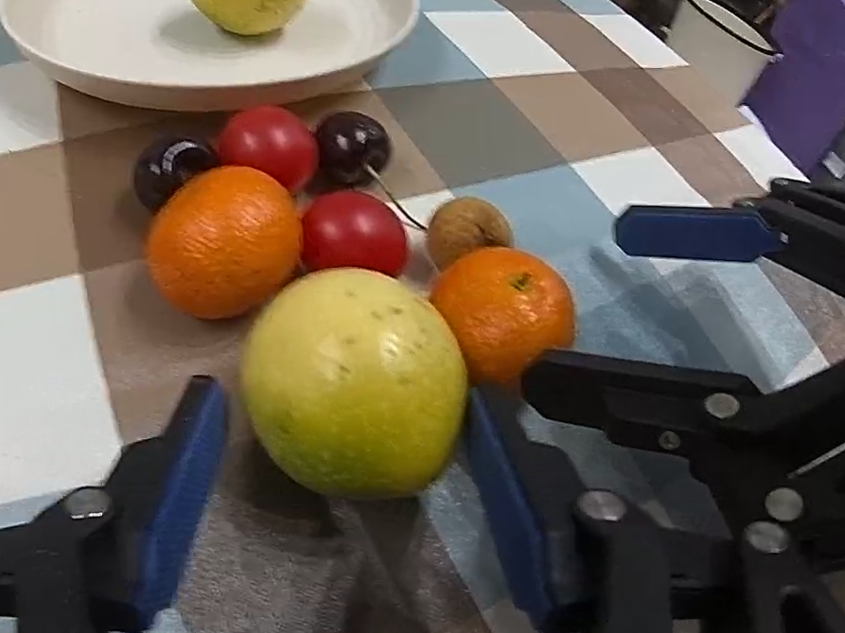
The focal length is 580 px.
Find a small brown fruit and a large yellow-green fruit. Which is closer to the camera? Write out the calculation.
Small brown fruit: pixel (466, 232), depth ≈ 16.9 cm
Large yellow-green fruit: pixel (356, 383), depth ≈ 10.5 cm
Comparison: 10.5 < 16.9
Answer: large yellow-green fruit
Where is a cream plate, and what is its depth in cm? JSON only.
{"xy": [96, 26], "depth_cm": 24.5}
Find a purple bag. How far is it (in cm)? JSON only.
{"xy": [824, 45], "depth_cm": 87.3}
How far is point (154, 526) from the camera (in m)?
0.076
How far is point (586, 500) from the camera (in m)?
0.077
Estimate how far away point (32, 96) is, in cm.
21.3
